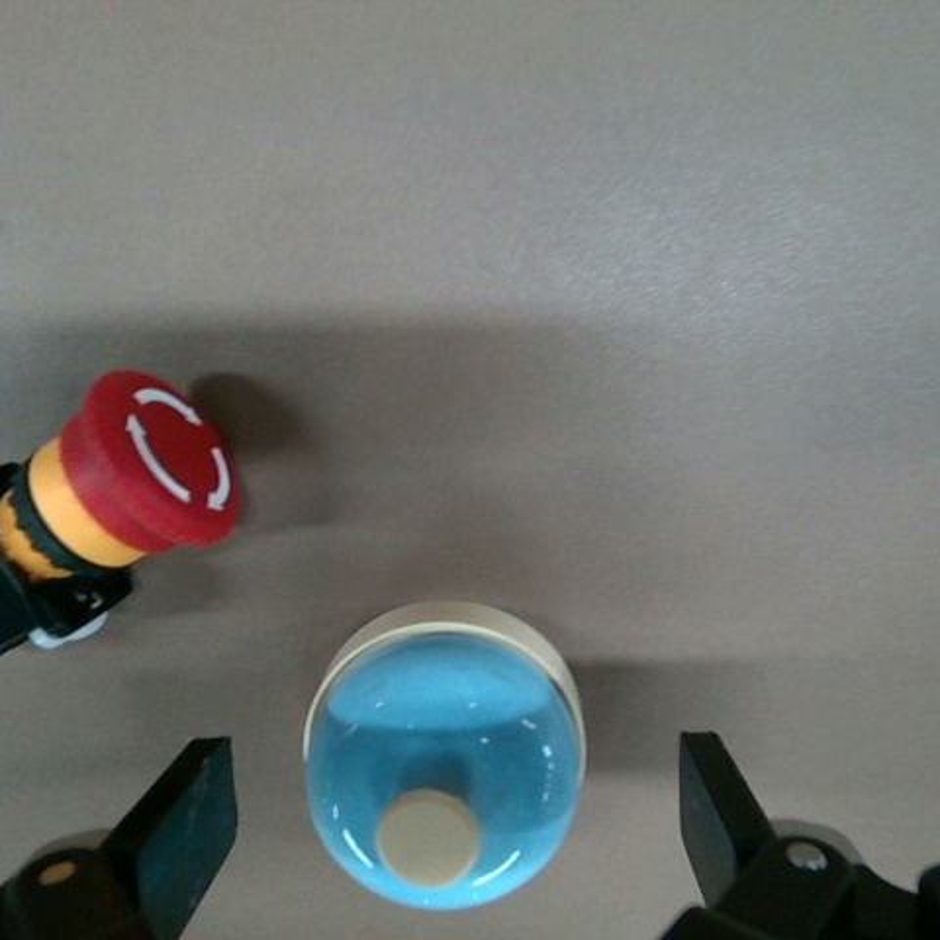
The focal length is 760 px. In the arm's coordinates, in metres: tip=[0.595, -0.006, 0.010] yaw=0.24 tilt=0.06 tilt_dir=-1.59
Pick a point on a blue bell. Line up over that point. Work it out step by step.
Blue bell: pixel (441, 758)
Going straight down, the gripper lands at: (455, 748)
Error right in the picture ≈ -0.002 m
Error up in the picture ≈ 0.008 m
Picture right, in the arm's axes = (cos(yaw), sin(yaw)) = (cos(0.24), sin(0.24)) = (0.971, 0.238)
Picture up, in the arm's axes = (-sin(yaw), cos(yaw)) = (-0.238, 0.971)
Move = error right × picture right + error up × picture up = -0.002 × (0.971, 0.238) + 0.008 × (-0.238, 0.971) = (-0.004, 0.007) m
Goal = tip + move = (0.595, -0.006) + (-0.004, 0.007) = (0.591, 0.001) m
Length of the move = √((-0.004)² + 0.007²) = 0.008 m
Lined up to begin with (within 0.02 m)? 0.008 < 0.02, so yes
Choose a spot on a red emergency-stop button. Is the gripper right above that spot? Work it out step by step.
Red emergency-stop button: pixel (71, 512)
Going straight down, the gripper lands at: (455, 748)
Error right in the picture ≈ -0.068 m
Error up in the picture ≈ 0.057 m
Picture right, in the arm's axes = (cos(yaw), sin(yaw)) = (cos(0.24), sin(0.24)) = (0.971, 0.238)
Picture up, in the arm's axes = (-sin(yaw), cos(yaw)) = (-0.238, 0.971)
Move = error right × picture right + error up × picture up = -0.068 × (0.971, 0.238) + 0.057 × (-0.238, 0.971) = (-0.080, 0.039) m
Goal = tip + move = (0.595, -0.006) + (-0.080, 0.039) = (0.515, 0.033) m
Length of the move = √((-0.080)² + 0.039²) = 0.089 m
Lined up (within 0.02 m)? 0.089 ≥ 0.02, so no
